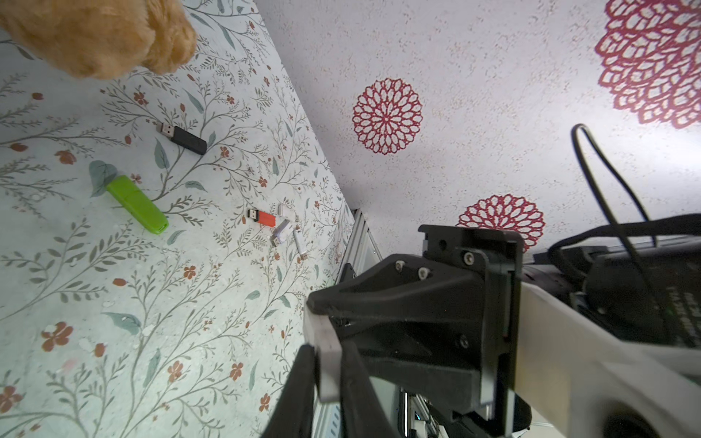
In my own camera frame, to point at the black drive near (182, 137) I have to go up.
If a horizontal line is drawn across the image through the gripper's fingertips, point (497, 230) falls above it.
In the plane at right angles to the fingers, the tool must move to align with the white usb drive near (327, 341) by 0.2 cm to the left and 0.8 cm up.
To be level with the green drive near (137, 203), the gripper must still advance 14.3 cm.
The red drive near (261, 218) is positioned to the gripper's left.
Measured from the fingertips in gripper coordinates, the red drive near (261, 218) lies 10.7 cm to the left, 7.9 cm down and 26.4 cm forward.
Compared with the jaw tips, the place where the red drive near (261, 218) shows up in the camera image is higher.
